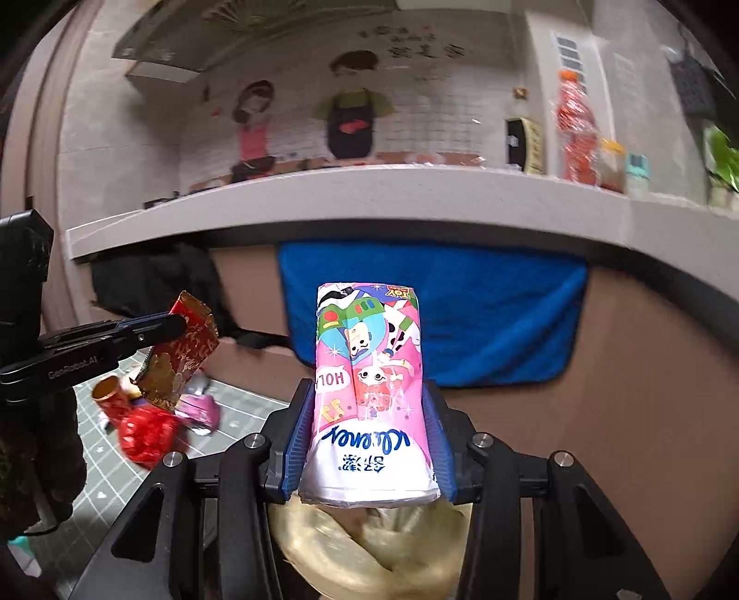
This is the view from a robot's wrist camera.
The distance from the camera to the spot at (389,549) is 23.9 centimeters.
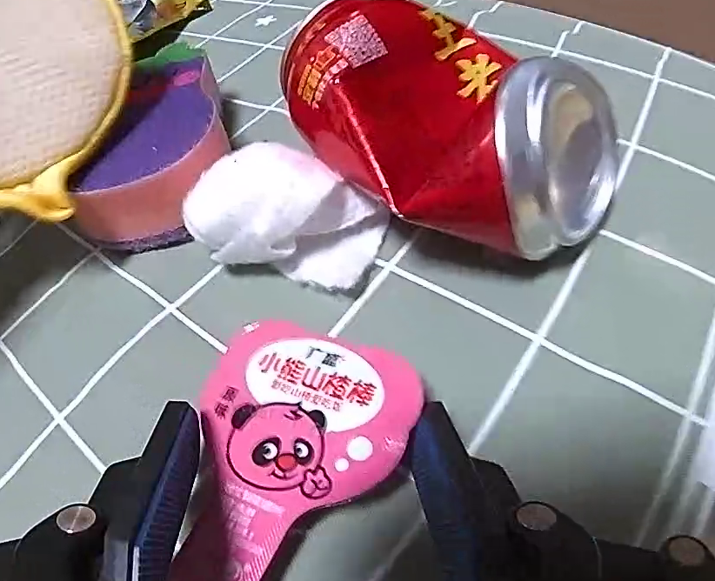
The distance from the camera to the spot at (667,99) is 19.5 centimeters.
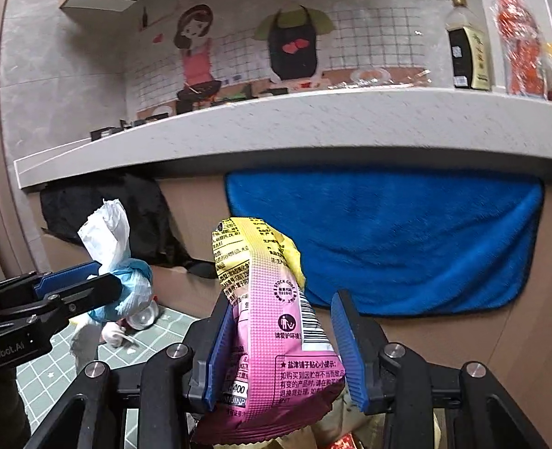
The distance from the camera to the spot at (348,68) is 72.7 centimeters.
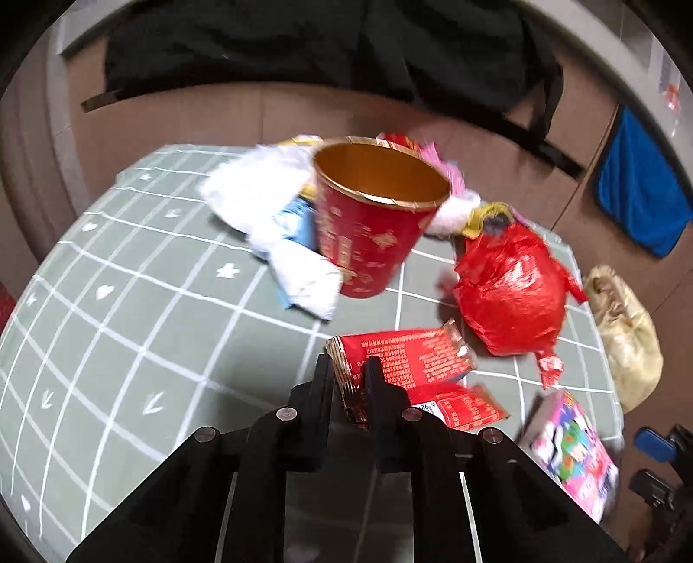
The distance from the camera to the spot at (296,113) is 26.9 centimeters.
